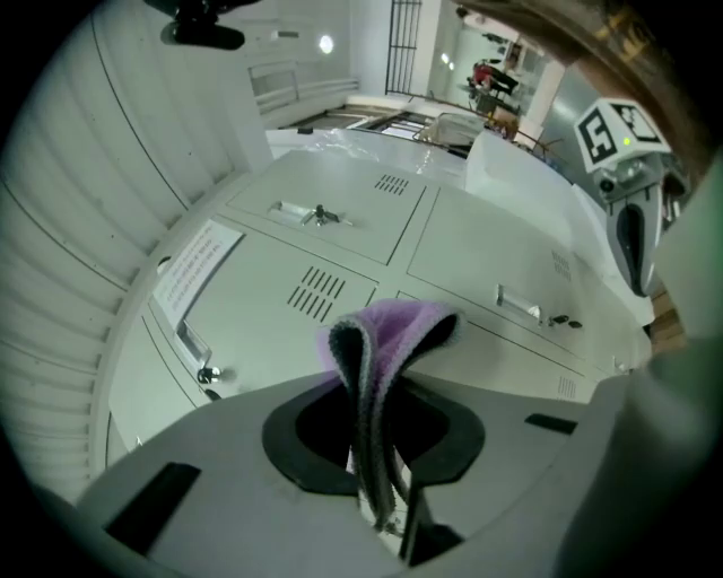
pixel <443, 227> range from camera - 11.4 in
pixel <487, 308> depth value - 8.7 in
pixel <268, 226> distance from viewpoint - 11.3 in
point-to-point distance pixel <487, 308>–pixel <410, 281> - 4.9 in
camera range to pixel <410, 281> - 9.4 in
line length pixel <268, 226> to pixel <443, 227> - 12.9 in
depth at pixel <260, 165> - 40.1 in
